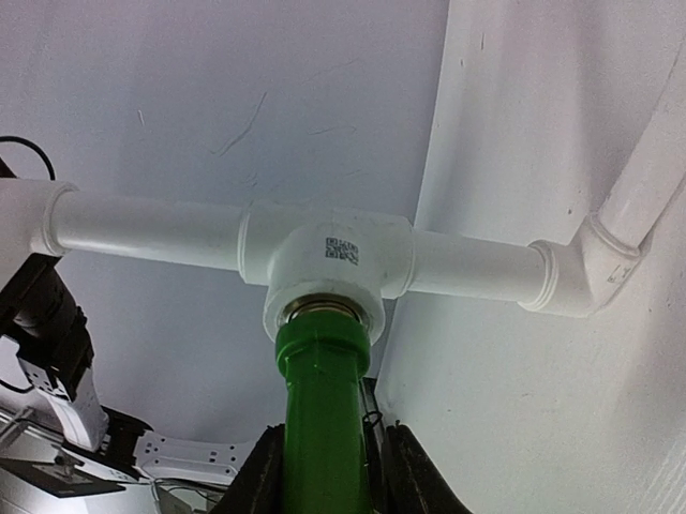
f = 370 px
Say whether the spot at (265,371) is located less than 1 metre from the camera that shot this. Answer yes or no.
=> Yes
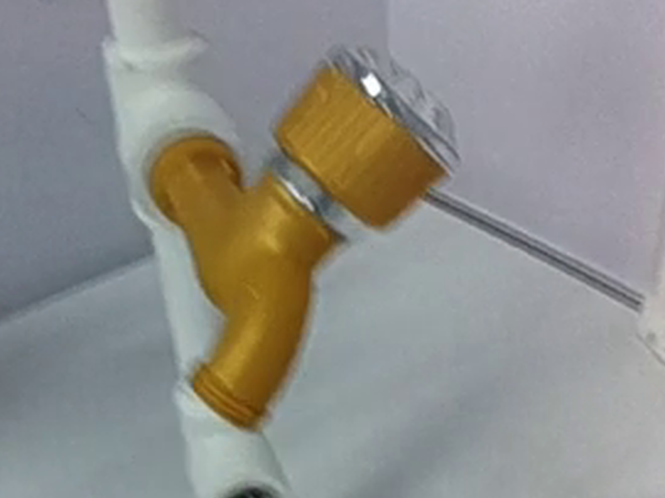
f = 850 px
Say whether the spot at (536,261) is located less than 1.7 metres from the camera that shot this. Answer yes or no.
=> Yes
